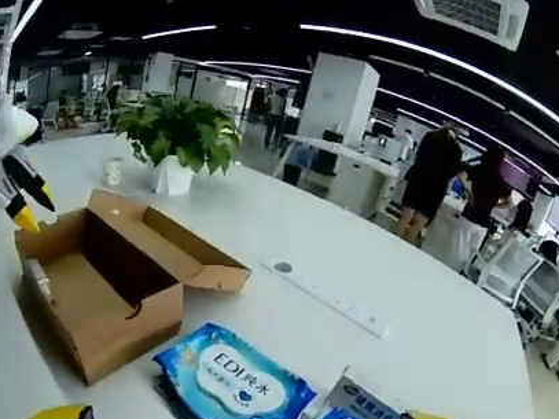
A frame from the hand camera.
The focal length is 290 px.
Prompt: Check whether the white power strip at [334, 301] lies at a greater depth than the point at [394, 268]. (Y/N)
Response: N

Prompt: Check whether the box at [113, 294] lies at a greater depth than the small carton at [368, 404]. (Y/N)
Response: Y

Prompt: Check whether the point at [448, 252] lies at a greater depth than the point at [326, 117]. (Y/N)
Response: N

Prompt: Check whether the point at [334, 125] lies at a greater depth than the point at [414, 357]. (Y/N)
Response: Y

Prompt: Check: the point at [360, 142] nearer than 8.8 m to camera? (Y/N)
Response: Y

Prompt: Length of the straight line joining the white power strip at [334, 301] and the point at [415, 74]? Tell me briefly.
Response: About 5.95 m, straight-line.

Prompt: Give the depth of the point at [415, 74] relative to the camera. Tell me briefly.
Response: 4.96 m or so.

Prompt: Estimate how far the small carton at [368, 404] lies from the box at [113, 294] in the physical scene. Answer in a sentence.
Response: My estimate is 0.40 m.

